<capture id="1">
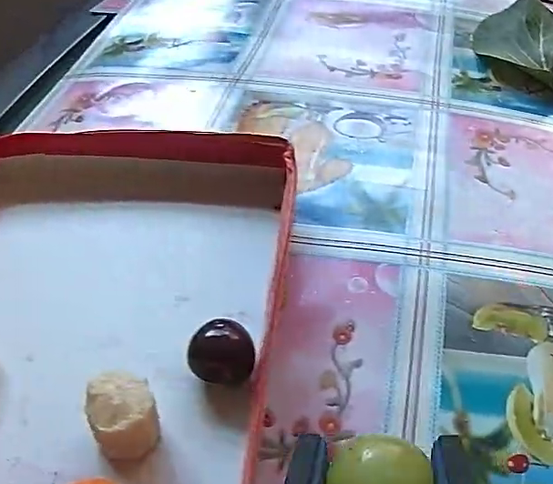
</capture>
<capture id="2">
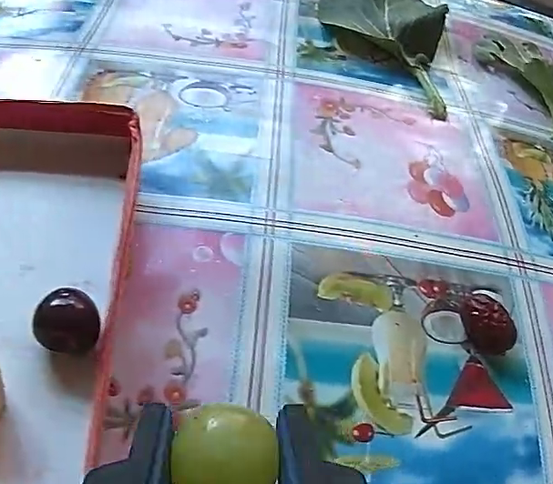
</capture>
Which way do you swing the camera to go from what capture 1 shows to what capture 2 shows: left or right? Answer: Right.
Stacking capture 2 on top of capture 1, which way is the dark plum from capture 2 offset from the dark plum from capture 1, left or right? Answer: Left.
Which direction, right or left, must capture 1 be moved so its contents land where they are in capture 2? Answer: Left.
